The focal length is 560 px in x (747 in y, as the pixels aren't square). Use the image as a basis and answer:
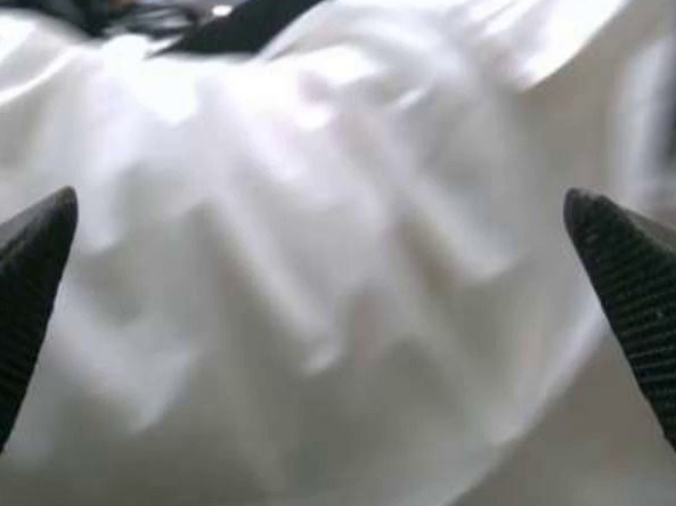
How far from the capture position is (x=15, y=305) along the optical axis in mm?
90

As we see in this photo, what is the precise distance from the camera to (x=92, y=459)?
15.6 centimetres

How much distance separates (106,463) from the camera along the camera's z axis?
0.16m

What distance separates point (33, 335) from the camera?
9.7cm

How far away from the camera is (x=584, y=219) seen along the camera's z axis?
0.403 ft
